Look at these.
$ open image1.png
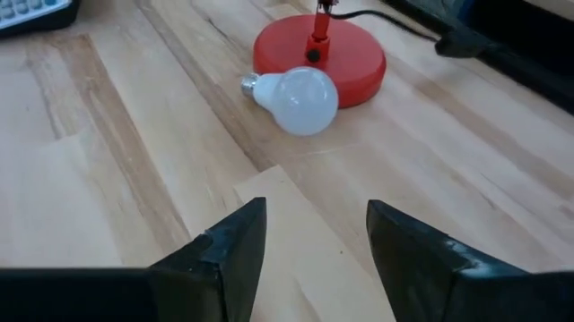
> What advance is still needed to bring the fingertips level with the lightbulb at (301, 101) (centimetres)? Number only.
14.2
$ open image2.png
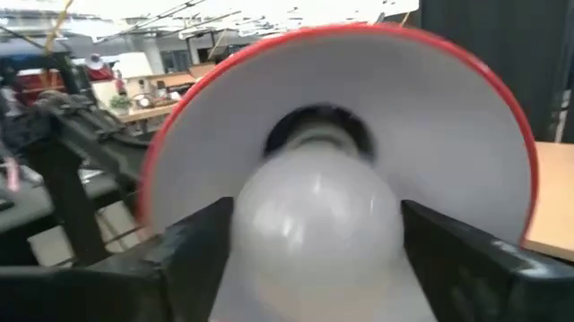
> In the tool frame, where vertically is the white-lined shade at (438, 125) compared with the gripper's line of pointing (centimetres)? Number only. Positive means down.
-2.9
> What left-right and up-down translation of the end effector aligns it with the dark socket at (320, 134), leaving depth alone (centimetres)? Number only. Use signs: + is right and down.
(0.2, -2.3)
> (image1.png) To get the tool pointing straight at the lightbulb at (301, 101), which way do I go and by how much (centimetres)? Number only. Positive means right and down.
(-0.2, -2.0)
